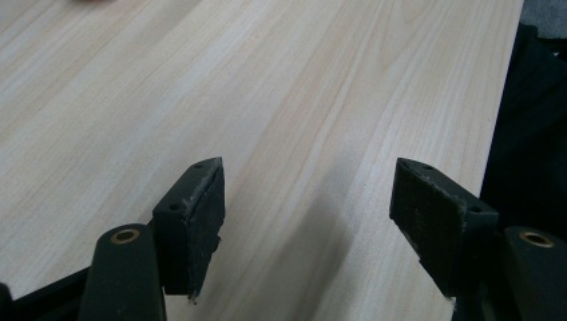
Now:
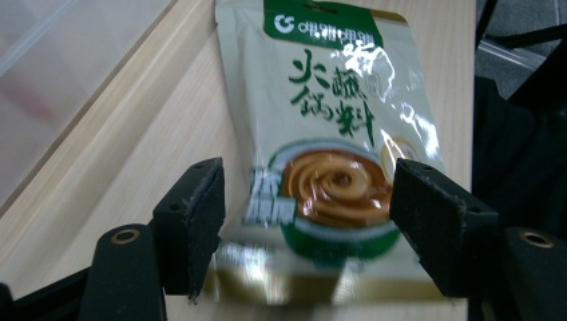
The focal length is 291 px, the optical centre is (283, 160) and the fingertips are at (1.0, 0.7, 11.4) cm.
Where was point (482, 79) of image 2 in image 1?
[524, 27]
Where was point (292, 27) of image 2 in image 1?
out of view
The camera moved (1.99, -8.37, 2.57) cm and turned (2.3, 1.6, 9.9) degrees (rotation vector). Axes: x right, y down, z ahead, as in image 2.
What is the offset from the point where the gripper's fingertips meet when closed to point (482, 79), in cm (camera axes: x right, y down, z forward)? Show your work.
Match in image 1: (524, 27)
Lens distortion: small
With the camera's turn undone = (524, 27) rotated by (-2.3, -1.6, -9.9) degrees = (482, 7)
Shift in y = 7 - 79 = -72 px
Pixels from centre = 7 - 160 = -153 px
Depth = (focal length · move down - pixels from centre · move ahead) / shift = (291 · (-8.37) - (-153) · 2.57) / (-72) = (-2435.67 - (-393.21)) / (-72) = -2042.46 / (-72) = 28.4 cm
Right of the camera = (x - centre x) · depth / focal length = (482 - 283) · 28.4 / 291 = 19.4 cm
Down from the camera = (y - centre y) · depth / focal length = (79 - 160) · 28.4 / 291 = -7.9 cm
Offset = (right, down, depth) - fingertips = (19.4, -7.9, 28.4) - (1.0, 0.7, 11.4) = (18.4, -8.6, 17.0) cm
Between the fingers? no
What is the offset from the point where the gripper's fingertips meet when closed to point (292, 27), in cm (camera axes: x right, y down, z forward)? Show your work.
Match in image 1: out of view, so can't triangulate
Estimated depth ≈ 16.9 cm
Right of the camera = (x - centre x) · depth / focal length = (292 - 283) · 16.9 / 291 = 0.5 cm
Down from the camera = (y - centre y) · depth / focal length = (27 - 160) · 16.9 / 291 = -7.7 cm
Offset = (right, down, depth) - fingertips = (0.5, -7.7, 16.9) - (1.0, 0.7, 11.4) = (-0.5, -8.4, 5.5) cm
Between the fingers? no
